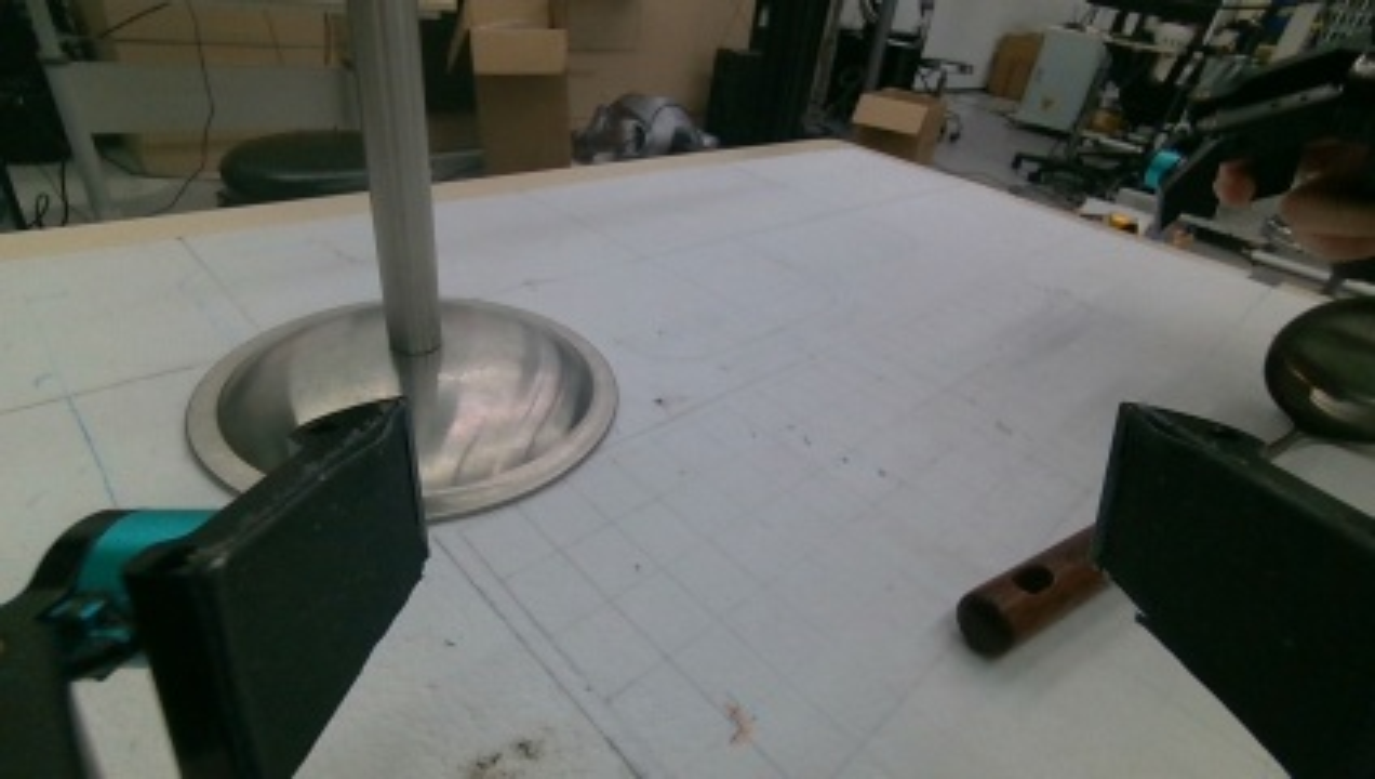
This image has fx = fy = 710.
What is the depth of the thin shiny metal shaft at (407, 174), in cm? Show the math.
Physical span ≈ 1.8 cm
Edges: (370, 178), (429, 173)
Span in pixels = √((429 - 370)² + (178 - 173)²) = 59 px
Depth = focal length × physical span / span in pixels = 710 × 1.8 / 59 = 21.7 cm
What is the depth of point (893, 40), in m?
3.40
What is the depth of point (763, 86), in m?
2.74
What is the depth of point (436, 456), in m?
0.23
